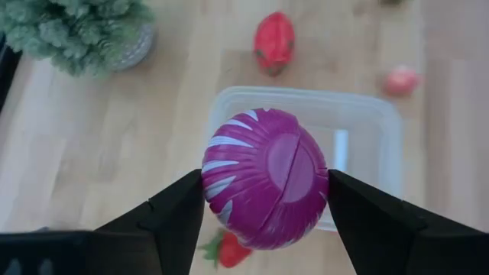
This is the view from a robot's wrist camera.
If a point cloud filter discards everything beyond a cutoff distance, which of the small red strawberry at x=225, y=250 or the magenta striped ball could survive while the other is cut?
the magenta striped ball
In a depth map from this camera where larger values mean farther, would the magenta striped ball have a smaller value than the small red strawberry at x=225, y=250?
yes
